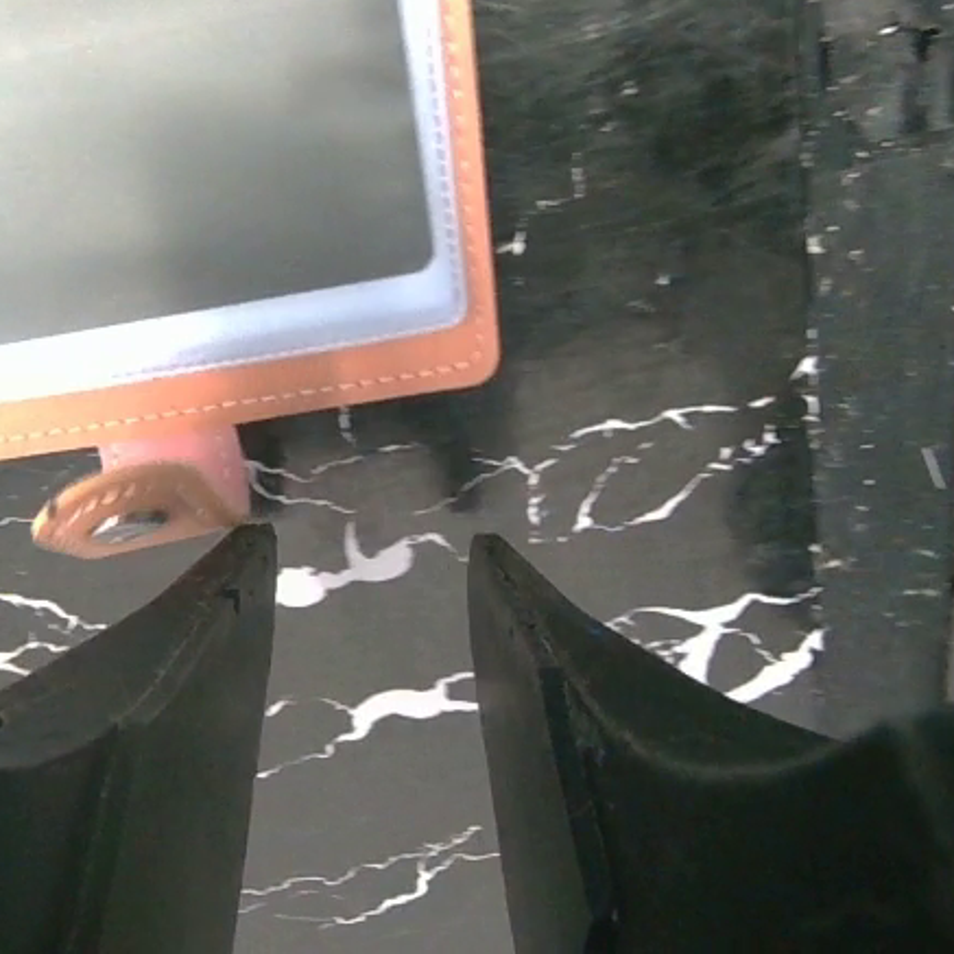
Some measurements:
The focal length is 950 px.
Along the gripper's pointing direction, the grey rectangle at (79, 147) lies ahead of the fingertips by 2.2 centimeters.
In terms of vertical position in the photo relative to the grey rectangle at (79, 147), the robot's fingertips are further down.
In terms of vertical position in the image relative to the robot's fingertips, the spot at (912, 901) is further down.
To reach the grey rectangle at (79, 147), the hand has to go left.
